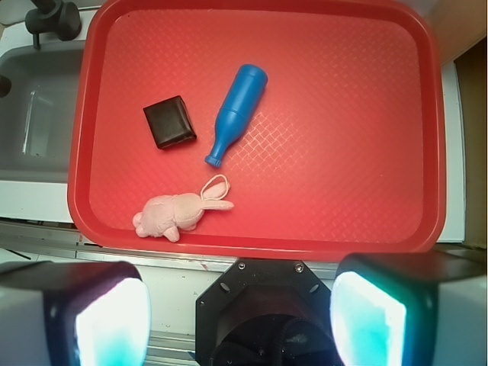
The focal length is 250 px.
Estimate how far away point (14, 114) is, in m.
0.32
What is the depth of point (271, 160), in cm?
28.8
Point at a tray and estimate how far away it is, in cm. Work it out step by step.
Location: (426, 115)
Edge pixels: (74, 130), (443, 130)
Size in the image = 443 − 74 = 369 px
Physical size ≈ 42.9 cm
Distance = focal length × physical size / size in the image = 250 × 42.9 / 369 = 29.1 cm
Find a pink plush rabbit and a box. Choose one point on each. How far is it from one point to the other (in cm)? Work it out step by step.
Pink plush rabbit: at (175, 213), depth ≈ 25.9 cm
Box: at (171, 121), depth ≈ 27.9 cm
Gap in the image plane ≈ 10.1 cm
Depth gap = 27.9 − 25.9 = 2.0 cm
Straight-line distance = √(gap in the image plane² + depth gap²) = √(10.1² + 2.0²) = 10.3 cm
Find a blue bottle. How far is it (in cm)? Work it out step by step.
Location: (235, 112)
Edge pixels: (211, 165), (257, 67)
Size in the image = √((257 − 211)² + (165 − 67)²) = 108 px
Physical size ≈ 12.0 cm
Distance = focal length × physical size / size in the image = 250 × 12.0 / 108 = 27.8 cm
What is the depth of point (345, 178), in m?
0.29
